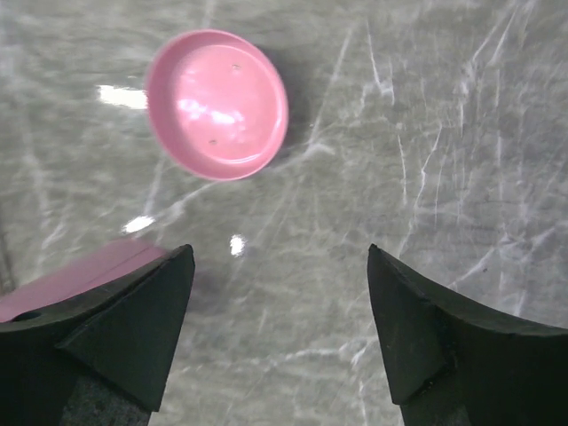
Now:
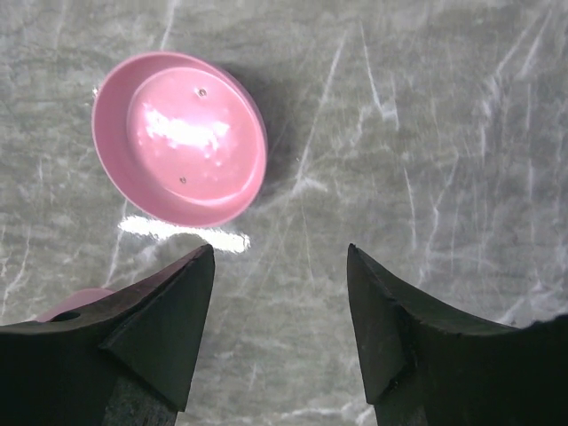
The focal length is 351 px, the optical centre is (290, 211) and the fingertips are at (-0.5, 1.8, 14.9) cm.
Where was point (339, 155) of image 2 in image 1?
[345, 124]
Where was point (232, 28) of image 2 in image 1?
[261, 17]
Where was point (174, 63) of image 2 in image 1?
[215, 40]
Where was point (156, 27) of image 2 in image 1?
[197, 13]
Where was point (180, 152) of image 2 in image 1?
[212, 117]
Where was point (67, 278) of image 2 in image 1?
[102, 229]
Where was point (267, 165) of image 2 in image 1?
[286, 131]
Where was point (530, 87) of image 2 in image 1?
[499, 72]
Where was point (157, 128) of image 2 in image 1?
[194, 96]
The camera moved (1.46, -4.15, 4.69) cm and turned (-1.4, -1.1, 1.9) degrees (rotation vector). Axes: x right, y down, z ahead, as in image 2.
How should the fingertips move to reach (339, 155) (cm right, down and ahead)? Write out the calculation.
Same point in image 1: (345, 124)
Lens distortion: small
Without the rotation = (345, 124) rotated by (1.4, 1.1, -1.9) degrees = (349, 113)
Shift in y = 113 - 155 = -42 px
Pixels from centre = 113 - 211 = -98 px
Depth = (focal length * move down - pixels from centre * move ahead) / shift = (351 * (-4.15) - (-98) * 4.69) / (-42) = (-1456.65 - (-459.62)) / (-42) = -997.03 / (-42) = 23.7 cm
Right of the camera = (x - centre x) * depth / focal length = (339 - 290) * 23.7 / 351 = 3.3 cm
Down from the camera = (y - centre y) * depth / focal length = (155 - 211) * 23.7 / 351 = -3.8 cm
From the fingertips = (right, down, depth) - fingertips = (3.3, -3.8, 23.7) - (-0.5, 1.8, 14.9) = (3.8, -5.6, 8.8) cm
Would the fingertips close on that exact spot? no
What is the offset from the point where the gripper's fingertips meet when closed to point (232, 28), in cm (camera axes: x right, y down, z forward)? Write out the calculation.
Same point in image 1: (261, 17)
Lens distortion: small
Without the rotation = (261, 17) rotated by (1.4, 1.1, -1.9) degrees = (261, 7)
Shift in x = 261 - 232 = 29 px
Pixels from centre = 261 - 290 = -29 px
Depth = (focal length * move right - pixels from centre * move ahead) / shift = (351 * 1.46 - (-29) * 4.69) / 29 = (512.46 - (-136.01)) / 29 = 648.47 / 29 = 22.4 cm
Right of the camera = (x - centre x) * depth / focal length = (232 - 290) * 22.4 / 351 = -3.7 cm
Down from the camera = (y - centre y) * depth / focal length = (28 - 211) * 22.4 / 351 = -11.7 cm
From the fingertips = (right, down, depth) - fingertips = (-3.7, -11.7, 22.4) - (-0.5, 1.8, 14.9) = (-3.2, -13.5, 7.5) cm
Would the fingertips close on that exact spot? no
